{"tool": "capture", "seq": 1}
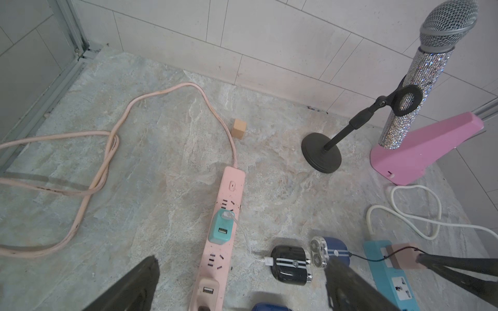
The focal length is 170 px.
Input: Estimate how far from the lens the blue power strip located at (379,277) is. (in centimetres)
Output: 33.7
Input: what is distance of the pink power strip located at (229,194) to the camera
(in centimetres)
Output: 32.2
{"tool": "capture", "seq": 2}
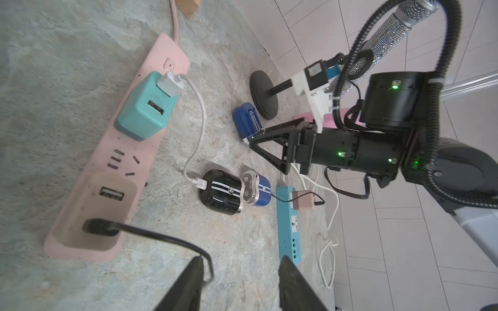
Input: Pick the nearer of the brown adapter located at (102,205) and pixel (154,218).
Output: brown adapter located at (102,205)
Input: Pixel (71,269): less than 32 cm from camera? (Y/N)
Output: Y
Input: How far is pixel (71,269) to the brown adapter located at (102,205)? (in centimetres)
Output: 6.6
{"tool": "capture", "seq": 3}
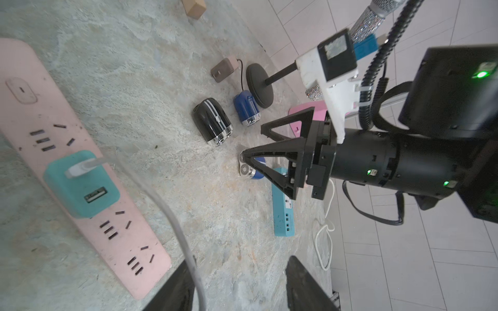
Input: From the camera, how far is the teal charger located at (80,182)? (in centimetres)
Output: 11.8
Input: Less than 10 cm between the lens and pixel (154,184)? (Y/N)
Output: N
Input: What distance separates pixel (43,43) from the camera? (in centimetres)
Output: 15.7
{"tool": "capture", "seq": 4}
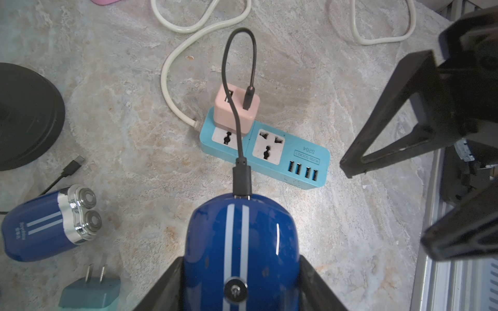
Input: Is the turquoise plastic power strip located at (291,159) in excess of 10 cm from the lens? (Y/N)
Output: Y
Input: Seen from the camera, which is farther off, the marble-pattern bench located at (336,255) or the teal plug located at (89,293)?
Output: marble-pattern bench
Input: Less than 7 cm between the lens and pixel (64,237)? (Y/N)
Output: N
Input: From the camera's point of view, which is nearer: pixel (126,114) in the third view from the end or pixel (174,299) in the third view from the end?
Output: pixel (174,299) in the third view from the end
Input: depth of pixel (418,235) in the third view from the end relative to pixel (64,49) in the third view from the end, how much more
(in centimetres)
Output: 42.3
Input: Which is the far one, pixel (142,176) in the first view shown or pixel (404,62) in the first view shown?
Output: pixel (404,62) in the first view shown
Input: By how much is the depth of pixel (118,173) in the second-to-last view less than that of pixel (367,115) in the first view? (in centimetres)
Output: 16.8
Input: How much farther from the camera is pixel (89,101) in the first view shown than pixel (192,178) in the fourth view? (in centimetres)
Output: 14.6
